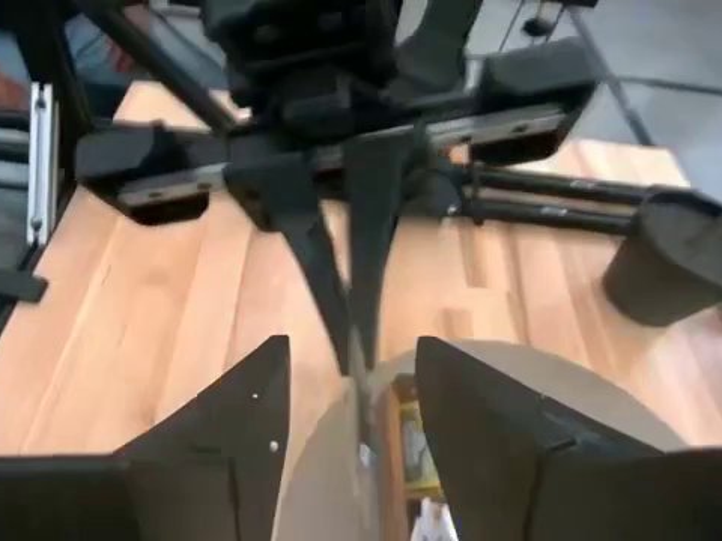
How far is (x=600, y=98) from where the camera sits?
258.2 cm

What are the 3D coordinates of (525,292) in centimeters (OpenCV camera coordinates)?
(17.0, 2.3, 52.8)

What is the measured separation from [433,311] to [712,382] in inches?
10.79

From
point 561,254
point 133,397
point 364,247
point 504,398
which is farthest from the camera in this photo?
point 561,254

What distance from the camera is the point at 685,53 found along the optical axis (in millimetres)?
3031

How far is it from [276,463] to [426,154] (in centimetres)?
11.9

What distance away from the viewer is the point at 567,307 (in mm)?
526

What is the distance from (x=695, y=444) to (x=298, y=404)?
35.1 centimetres

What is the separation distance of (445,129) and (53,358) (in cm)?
38.1

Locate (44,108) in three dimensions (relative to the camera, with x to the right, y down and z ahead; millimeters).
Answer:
(-311, -159, 448)

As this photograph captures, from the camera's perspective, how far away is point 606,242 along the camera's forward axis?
23.55 inches

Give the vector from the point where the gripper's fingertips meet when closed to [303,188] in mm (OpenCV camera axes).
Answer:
(-20, -47, 55)

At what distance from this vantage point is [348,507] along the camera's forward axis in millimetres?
365

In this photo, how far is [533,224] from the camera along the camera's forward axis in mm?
595

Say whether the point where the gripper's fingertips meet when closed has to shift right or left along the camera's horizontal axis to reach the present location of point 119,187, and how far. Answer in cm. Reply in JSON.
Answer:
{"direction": "left", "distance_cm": 9.3}

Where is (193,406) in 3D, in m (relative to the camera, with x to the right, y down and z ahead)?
(-0.024, 0.020, 0.068)

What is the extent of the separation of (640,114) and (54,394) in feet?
9.262

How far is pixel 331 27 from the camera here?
152mm

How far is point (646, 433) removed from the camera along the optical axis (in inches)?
17.73

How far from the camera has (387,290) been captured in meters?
0.497

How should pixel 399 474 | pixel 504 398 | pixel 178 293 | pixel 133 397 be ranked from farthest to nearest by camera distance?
pixel 178 293
pixel 133 397
pixel 399 474
pixel 504 398

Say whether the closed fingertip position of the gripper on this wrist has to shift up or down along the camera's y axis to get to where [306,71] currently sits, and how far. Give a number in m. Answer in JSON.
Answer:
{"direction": "up", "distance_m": 0.088}

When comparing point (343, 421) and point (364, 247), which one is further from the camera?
point (343, 421)

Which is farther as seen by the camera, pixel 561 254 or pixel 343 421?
pixel 561 254

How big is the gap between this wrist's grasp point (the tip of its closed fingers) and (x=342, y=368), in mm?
56

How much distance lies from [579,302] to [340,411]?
28.7 cm

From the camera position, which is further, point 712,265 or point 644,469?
point 712,265
